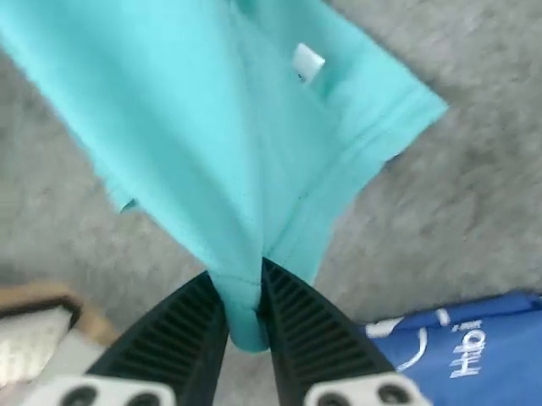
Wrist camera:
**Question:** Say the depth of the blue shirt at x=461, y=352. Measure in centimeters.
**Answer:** 26 cm

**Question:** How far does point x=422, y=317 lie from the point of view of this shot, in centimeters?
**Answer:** 26 cm

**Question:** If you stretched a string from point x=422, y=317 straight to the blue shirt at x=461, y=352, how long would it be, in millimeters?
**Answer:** 33 mm

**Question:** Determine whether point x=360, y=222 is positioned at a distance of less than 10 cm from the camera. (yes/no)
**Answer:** no

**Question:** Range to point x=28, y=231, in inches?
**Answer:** 9 in

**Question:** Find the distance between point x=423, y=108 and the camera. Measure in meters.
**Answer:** 0.20 m

